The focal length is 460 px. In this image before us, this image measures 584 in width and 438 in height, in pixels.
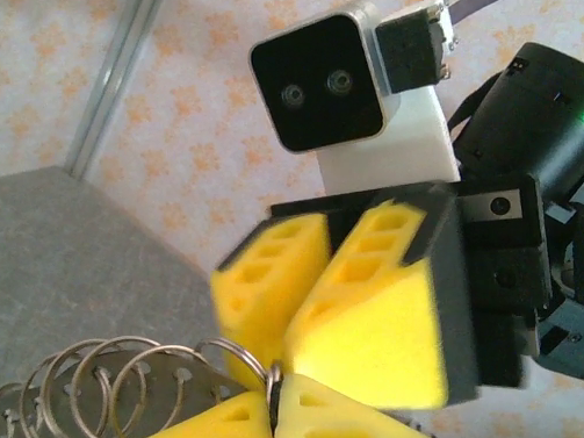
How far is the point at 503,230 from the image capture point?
0.152m

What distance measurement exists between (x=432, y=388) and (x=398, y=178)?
87 mm

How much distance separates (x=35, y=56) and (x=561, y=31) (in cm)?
66.7

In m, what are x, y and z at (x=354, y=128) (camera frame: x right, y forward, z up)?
(0.022, 0.161, 0.031)

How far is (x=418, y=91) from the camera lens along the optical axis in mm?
156

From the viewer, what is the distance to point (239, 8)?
669mm

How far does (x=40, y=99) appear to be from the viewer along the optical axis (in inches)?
25.58

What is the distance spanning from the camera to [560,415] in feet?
2.250

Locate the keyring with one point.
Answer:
[74,402]

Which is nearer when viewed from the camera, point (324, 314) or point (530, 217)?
point (324, 314)

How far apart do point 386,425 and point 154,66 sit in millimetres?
753

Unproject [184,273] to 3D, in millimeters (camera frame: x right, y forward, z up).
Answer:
(-176, 735, -89)

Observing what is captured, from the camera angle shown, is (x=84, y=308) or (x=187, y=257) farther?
(x=187, y=257)

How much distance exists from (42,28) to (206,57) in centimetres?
22.7

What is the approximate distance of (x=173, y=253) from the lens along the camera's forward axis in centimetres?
76.1

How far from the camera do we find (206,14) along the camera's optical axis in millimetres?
685

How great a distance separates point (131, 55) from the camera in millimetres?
721
